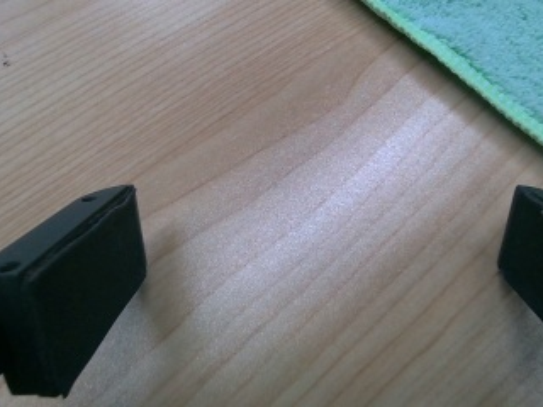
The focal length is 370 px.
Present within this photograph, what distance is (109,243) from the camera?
2.97 inches

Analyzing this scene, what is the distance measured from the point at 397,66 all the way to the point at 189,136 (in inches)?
2.85

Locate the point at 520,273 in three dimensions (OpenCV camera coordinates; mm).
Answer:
(56, 16, 78)

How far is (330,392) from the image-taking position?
3.49 inches

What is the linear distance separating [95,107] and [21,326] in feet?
0.284

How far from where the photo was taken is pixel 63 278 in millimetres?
63

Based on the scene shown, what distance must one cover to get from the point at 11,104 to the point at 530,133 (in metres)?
0.167

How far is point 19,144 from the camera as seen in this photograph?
4.84 inches

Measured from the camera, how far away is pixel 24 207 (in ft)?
0.376

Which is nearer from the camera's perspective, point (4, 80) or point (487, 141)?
point (487, 141)

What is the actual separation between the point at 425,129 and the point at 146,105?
90 mm

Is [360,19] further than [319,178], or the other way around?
[360,19]

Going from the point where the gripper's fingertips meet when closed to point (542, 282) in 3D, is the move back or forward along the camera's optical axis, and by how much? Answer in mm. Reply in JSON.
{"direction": "back", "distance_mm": 35}

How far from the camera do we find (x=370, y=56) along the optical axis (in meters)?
0.123

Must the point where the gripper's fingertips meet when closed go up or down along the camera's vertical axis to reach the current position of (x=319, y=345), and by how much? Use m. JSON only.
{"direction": "down", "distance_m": 0.041}

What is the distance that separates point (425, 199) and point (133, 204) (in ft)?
0.253

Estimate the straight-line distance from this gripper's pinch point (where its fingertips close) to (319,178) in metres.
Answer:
0.004

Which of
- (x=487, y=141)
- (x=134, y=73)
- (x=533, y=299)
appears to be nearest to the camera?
(x=533, y=299)

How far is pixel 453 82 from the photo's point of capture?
116 mm

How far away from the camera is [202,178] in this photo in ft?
0.369

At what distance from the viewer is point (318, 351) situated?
0.302 ft

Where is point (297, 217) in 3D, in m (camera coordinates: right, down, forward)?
(0.008, 0.004, 0.105)

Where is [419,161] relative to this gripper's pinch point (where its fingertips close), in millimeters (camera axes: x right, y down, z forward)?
(32, -8, 0)

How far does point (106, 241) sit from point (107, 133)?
5.9 centimetres

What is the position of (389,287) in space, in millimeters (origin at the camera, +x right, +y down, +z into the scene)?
(31, 22, 96)

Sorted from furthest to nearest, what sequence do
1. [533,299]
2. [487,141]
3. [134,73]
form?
[134,73] → [487,141] → [533,299]
